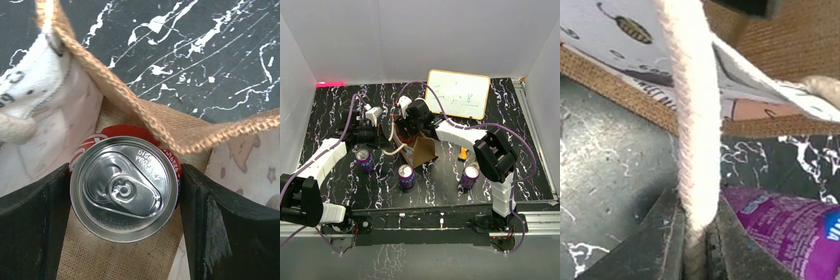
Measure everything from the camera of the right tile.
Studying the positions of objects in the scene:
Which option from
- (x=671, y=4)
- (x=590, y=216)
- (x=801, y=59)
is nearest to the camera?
(x=671, y=4)

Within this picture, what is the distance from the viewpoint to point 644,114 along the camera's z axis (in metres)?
0.278

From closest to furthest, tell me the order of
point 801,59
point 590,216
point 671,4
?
point 671,4, point 801,59, point 590,216

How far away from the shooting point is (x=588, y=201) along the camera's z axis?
0.266 metres

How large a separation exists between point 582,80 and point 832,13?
0.126 meters

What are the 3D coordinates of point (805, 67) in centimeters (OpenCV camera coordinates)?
(4.9, -3.4, 23.1)

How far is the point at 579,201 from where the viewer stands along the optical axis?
0.862 ft

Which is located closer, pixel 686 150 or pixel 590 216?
pixel 686 150

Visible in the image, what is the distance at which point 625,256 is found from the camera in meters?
0.095

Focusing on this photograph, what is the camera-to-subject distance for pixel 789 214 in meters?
0.244

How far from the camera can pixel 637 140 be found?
11.03 inches

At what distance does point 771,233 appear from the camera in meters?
0.241

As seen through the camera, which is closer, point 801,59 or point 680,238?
point 680,238

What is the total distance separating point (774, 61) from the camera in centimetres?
25.0

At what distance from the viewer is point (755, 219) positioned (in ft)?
0.841

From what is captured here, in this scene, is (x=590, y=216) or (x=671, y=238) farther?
(x=590, y=216)

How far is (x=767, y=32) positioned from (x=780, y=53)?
0.016m

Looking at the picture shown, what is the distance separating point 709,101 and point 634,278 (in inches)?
1.64

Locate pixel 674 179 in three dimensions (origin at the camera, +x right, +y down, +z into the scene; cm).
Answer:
(-1.5, 2.3, 29.6)

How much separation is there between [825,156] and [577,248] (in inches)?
7.64

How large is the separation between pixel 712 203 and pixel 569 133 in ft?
0.517

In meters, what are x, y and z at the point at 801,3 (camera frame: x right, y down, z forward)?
(0.047, -0.064, 0.234)

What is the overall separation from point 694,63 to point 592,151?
173mm
